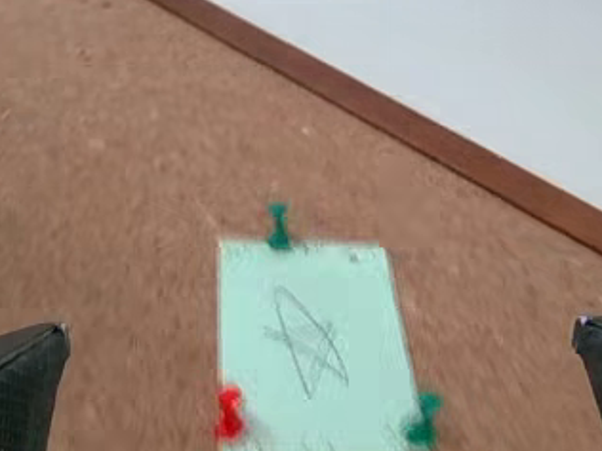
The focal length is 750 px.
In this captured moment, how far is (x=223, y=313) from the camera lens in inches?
8.15

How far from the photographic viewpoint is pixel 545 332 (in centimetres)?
21.7

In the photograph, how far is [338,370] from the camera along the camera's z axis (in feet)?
0.646

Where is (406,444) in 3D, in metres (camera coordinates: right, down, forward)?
(0.026, 0.054, 0.183)

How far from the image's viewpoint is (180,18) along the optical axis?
0.329 m

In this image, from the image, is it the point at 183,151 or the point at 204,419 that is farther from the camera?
the point at 183,151

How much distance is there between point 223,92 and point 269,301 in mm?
108

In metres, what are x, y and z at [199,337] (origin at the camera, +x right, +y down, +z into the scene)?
(-0.028, 0.030, 0.200)

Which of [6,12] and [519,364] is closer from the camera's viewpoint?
[519,364]

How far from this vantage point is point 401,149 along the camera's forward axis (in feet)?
0.900

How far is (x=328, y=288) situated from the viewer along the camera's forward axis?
218 mm

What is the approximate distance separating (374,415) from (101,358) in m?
0.071

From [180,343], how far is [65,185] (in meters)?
0.075

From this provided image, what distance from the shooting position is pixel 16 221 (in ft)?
0.737

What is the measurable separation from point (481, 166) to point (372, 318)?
0.281 feet

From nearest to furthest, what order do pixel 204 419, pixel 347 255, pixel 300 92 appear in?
pixel 204 419
pixel 347 255
pixel 300 92

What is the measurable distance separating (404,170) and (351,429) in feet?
0.356

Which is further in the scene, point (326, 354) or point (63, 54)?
point (63, 54)

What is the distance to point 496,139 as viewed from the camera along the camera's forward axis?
12.46 inches

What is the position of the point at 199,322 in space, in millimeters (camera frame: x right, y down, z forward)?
(-28, 27, 204)

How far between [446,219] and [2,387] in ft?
0.618

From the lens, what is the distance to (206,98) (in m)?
0.286

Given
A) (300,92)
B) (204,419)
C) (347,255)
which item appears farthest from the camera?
(300,92)
